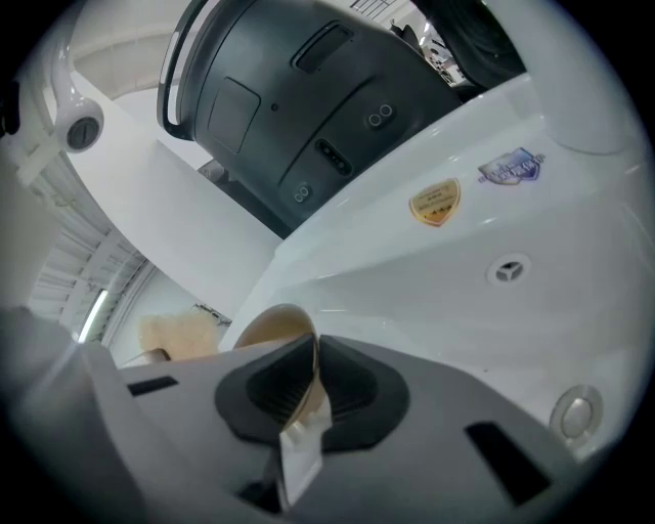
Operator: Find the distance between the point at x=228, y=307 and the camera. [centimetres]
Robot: 29.6
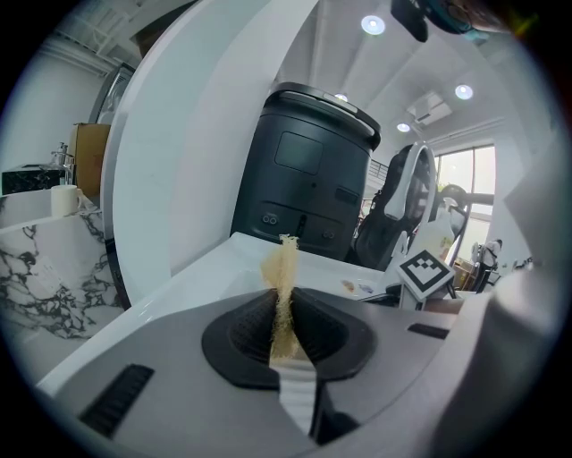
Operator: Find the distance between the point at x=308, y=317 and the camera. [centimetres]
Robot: 8.1
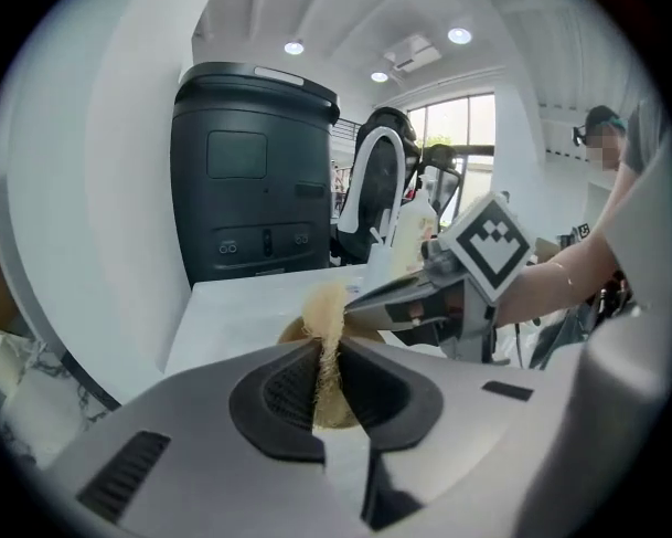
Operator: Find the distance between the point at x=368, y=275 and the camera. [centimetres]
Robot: 43.8
